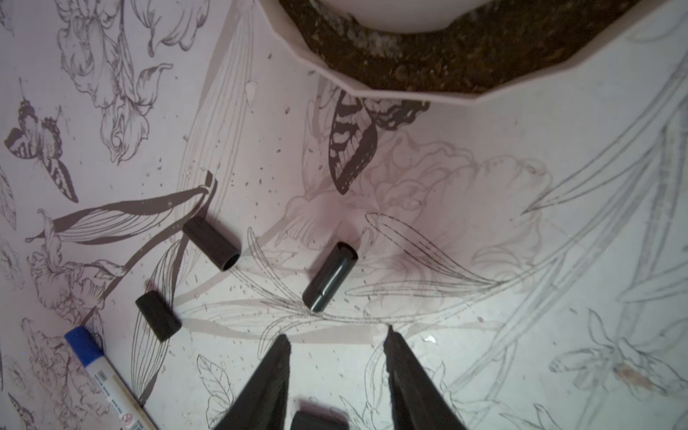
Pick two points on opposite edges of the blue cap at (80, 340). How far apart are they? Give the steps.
Real size ≈ 3.3 cm
Edges: (73, 329), (94, 360)
Size in pixels = √((94 - 73)² + (360 - 329)²) = 37 px
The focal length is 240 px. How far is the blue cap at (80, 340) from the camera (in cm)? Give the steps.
Distance = focal length × real size / size in pixels = 240 × 3.3 / 37 = 21.4 cm
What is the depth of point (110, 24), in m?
0.14
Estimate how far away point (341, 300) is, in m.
0.13
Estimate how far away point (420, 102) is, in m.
0.10
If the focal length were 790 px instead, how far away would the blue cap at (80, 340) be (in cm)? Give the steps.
Distance = focal length × real size / size in pixels = 790 × 3.3 / 37 = 70.5 cm
